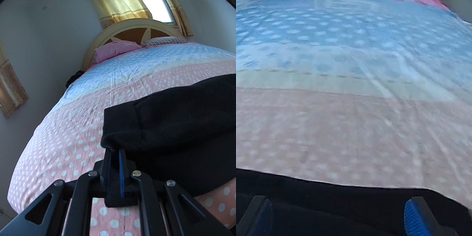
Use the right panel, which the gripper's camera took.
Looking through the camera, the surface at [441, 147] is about 14.3 inches away.
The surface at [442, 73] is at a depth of 23.3 inches.
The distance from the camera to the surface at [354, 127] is 15.5 inches.
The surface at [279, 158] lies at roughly 12.7 inches from the camera.
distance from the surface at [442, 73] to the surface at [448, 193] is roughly 14.5 inches
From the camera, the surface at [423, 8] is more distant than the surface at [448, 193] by 36.2 inches.
